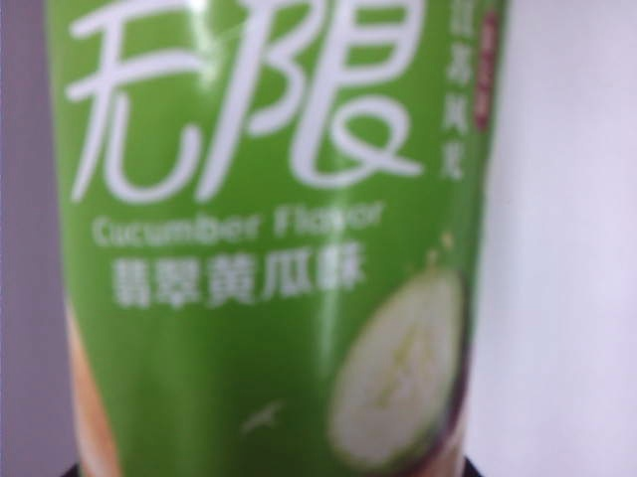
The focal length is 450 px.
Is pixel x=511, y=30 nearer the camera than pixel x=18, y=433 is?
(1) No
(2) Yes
(2) Yes
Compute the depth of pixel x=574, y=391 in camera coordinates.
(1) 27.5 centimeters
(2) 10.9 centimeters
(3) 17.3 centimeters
(1) 27.5 centimeters
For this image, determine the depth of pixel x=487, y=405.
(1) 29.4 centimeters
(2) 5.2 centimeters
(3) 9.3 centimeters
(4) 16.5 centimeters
(1) 29.4 centimeters
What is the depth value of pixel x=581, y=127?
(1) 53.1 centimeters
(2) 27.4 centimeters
(2) 27.4 centimeters
